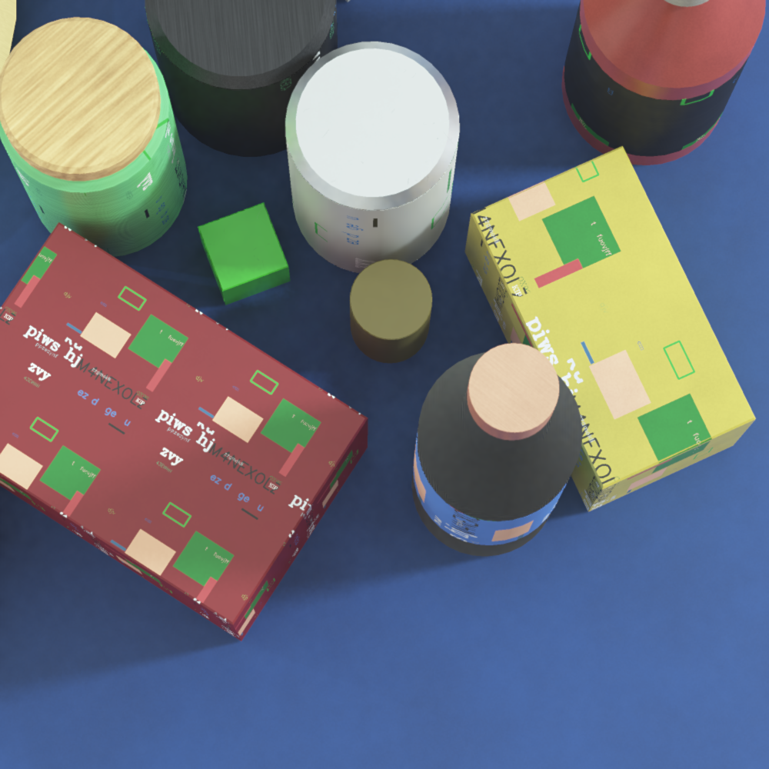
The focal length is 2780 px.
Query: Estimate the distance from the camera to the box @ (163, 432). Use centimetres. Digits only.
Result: 107.6
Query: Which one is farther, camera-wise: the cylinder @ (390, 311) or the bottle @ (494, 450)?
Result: cylinder
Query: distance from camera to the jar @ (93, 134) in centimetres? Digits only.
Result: 103.4
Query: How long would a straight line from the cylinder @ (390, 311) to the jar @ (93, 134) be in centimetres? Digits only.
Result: 14.8
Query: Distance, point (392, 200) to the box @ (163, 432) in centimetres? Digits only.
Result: 12.8
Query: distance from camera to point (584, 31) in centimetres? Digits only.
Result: 107.4
